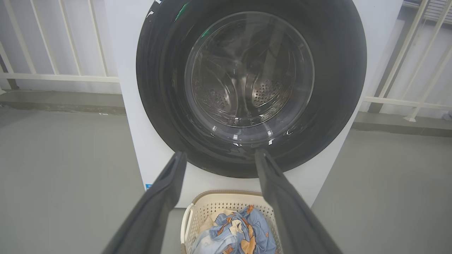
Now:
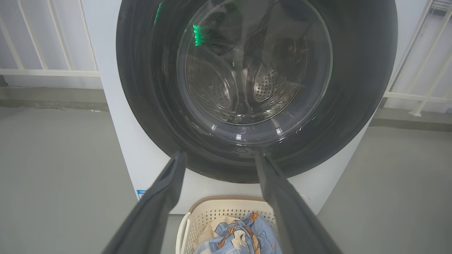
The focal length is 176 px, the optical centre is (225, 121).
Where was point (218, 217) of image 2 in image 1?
[217, 210]
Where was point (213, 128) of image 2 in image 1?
[214, 129]
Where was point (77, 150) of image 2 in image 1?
[87, 150]
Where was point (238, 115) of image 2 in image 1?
[236, 119]
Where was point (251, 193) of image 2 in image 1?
[248, 188]
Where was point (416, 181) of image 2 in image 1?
[406, 182]
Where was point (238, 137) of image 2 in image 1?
[235, 137]
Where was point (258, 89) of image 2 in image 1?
[256, 95]
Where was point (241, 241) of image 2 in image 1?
[237, 229]
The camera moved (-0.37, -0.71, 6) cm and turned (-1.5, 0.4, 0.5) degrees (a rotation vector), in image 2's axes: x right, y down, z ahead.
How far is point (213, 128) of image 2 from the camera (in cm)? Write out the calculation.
Match in image 1: (214, 129)
Lens distortion: small
With the camera's turn undone = (214, 129) rotated by (1.5, -0.4, -0.5) degrees = (213, 124)
Shift in y = 124 - 128 = -4 px, too small to triangulate
Estimated depth ≈ 40.7 cm
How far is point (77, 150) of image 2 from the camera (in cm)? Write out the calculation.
Match in image 1: (87, 150)
Lens distortion: too large to triangulate
Estimated depth ≈ 79.5 cm
